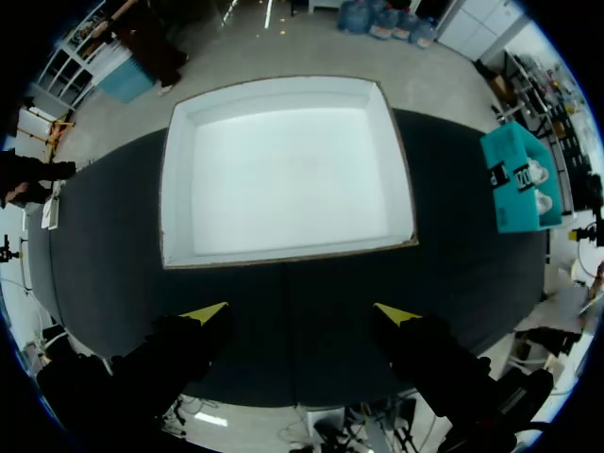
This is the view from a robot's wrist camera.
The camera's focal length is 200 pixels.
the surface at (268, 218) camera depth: 0.349 m.
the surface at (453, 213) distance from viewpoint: 0.357 m.
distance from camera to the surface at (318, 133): 0.356 m.
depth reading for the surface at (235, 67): 0.413 m.
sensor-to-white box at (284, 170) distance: 0.353 m.
